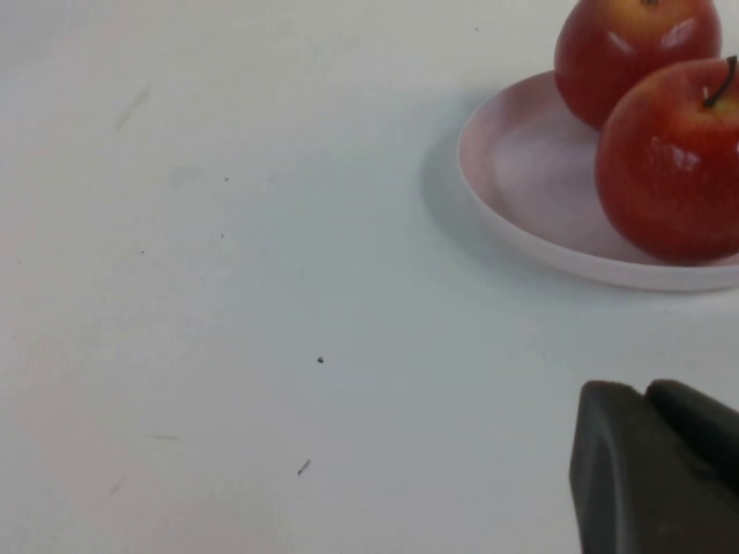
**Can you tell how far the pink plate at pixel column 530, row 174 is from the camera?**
Approximately 36.5cm

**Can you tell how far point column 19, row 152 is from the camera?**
Approximately 42.8cm

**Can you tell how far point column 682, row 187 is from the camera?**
Approximately 27.4cm

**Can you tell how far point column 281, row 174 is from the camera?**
Approximately 39.0cm

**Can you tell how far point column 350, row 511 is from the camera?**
Approximately 23.5cm

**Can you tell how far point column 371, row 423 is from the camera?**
Approximately 26.1cm

